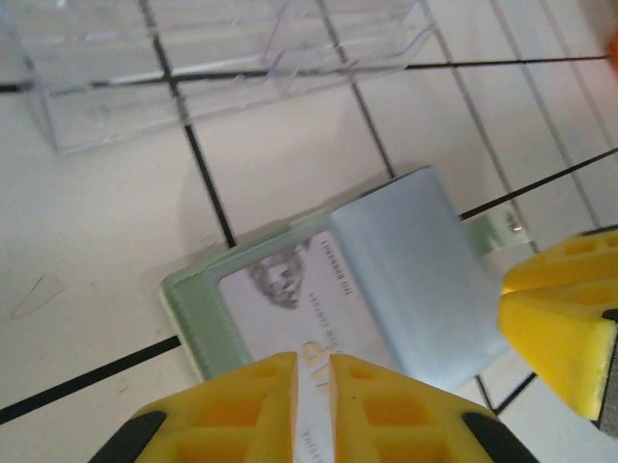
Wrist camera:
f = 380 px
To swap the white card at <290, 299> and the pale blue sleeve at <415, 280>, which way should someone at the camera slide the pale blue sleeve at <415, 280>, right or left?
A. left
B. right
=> A. left
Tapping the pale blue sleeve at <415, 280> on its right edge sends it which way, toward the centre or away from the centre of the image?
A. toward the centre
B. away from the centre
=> A. toward the centre
